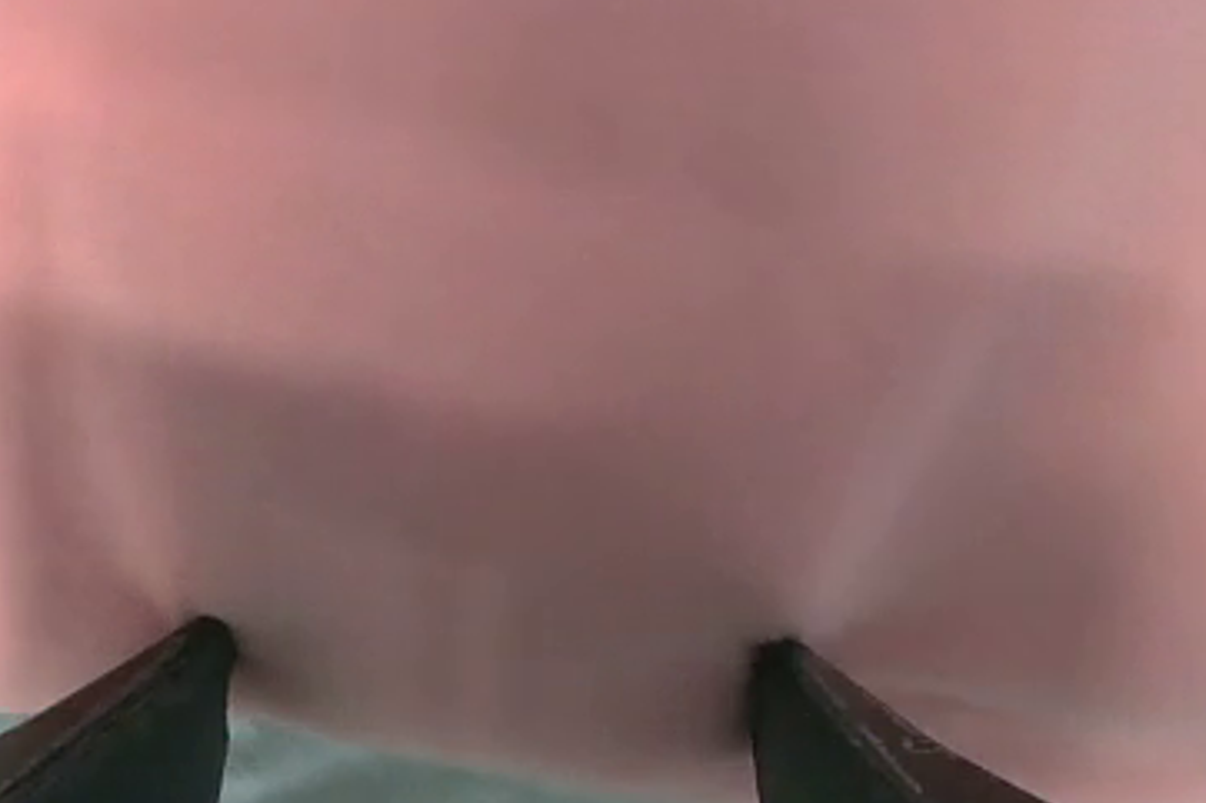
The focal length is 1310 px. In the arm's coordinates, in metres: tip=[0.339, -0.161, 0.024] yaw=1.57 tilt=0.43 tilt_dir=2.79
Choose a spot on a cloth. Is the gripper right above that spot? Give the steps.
Cloth: pixel (598, 198)
Going straight down, the gripper lands at: (482, 640)
Offset right in the image ≈ 0.012 m
Offset up in the image ≈ 0.053 m
Image right, in the arm's axes = (cos(yaw), sin(yaw)) = (cos(1.57), sin(1.57)) = (0.001, 1.000)
Image up, in the arm's axes = (-sin(yaw), cos(yaw)) = (-1.000, 0.001)
Move = offset right × image right + offset up × image up = 0.012 × (0.001, 1.000) + 0.053 × (-1.000, 0.001) = (-0.053, 0.012) m
Goal = tip + move = (0.339, -0.161) + (-0.053, 0.012) = (0.286, -0.149) m
Distance to move = √((-0.053)² + 0.012²) = 0.054 m
Lined up (within 0.02 m)? 0.054 ≥ 0.02, so no
